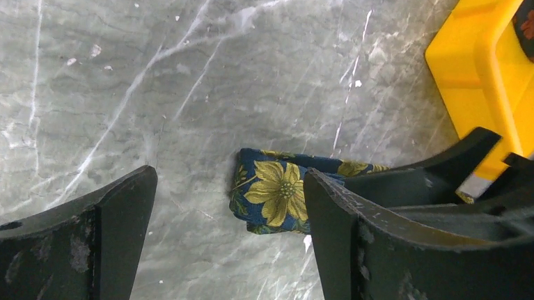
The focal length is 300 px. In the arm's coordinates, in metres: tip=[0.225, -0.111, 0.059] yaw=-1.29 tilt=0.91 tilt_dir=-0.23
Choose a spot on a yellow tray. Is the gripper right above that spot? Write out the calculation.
Yellow tray: at (484, 72)
Going straight down, the gripper lands at: (189, 155)
Error right in the picture ≈ 0.243 m
Error up in the picture ≈ 0.062 m
Picture right, in the arm's axes = (cos(yaw), sin(yaw)) = (cos(-1.29), sin(-1.29)) = (0.277, -0.961)
Picture up, in the arm's axes = (-sin(yaw), cos(yaw)) = (0.961, 0.277)
Move = error right · picture right + error up · picture up = 0.243 · (0.277, -0.961) + 0.062 · (0.961, 0.277) = (0.127, -0.216) m
Goal = tip + move = (0.225, -0.111) + (0.127, -0.216) = (0.352, -0.327) m
Distance to move = √(0.127² + (-0.216)²) = 0.251 m
Lined up (within 0.02 m)? 0.251 ≥ 0.02, so no
